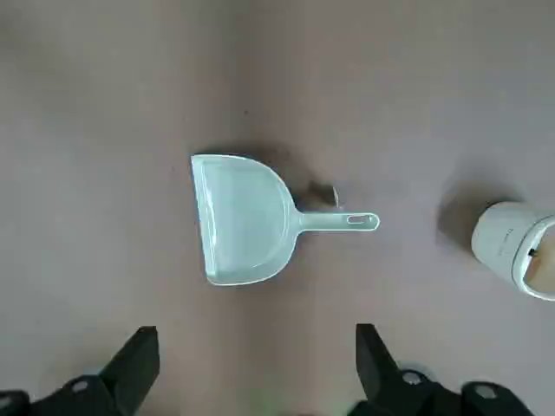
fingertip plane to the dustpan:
43.9 cm
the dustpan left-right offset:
left 4.0 cm
